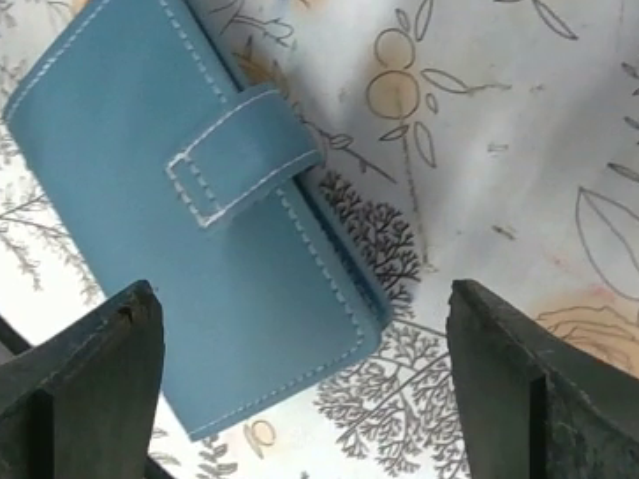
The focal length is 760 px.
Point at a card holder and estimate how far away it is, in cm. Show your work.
Location: (187, 203)
Opposite edges: (85, 6), (309, 387)
Size in the image = sqrt((309 - 85)**2 + (387 - 6)**2) = 442 px
Actual size ~ 10.9 cm
Distance = focal length * actual size / size in the image = 760 * 10.9 / 442 = 18.7 cm
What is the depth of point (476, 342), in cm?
12.5
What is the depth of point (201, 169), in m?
0.18
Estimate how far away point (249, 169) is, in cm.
17.0
